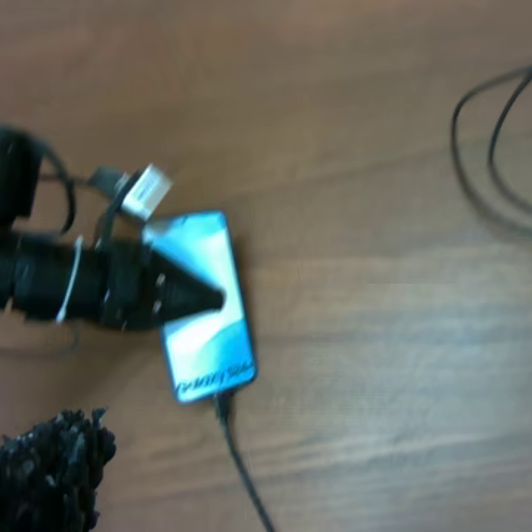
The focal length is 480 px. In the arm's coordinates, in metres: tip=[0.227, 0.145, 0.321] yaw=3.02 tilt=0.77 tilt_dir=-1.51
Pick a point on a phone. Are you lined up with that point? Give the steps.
Phone: at (206, 339)
Where the gripper would land if lowered vertically: (408, 431)
Gap right in the picture ≈ -0.166 m
Gap up in the picture ≈ 0.073 m
Picture right, in the arm's axes = (cos(yaw), sin(yaw)) = (cos(3.02), sin(3.02)) = (-0.993, 0.121)
Picture up, in the arm's axes = (-sin(yaw), cos(yaw)) = (-0.121, -0.993)
Move = gap right × picture right + gap up × picture up = -0.166 × (-0.993, 0.121) + 0.073 × (-0.121, -0.993) = (0.156, -0.093) m
Target = tip + move = (0.227, 0.145) + (0.156, -0.093) = (0.383, 0.052) m
Distance to move = √(0.156² + (-0.093)²) = 0.182 m
Lined up (within 0.02 m)? 0.182 ≥ 0.02, so no
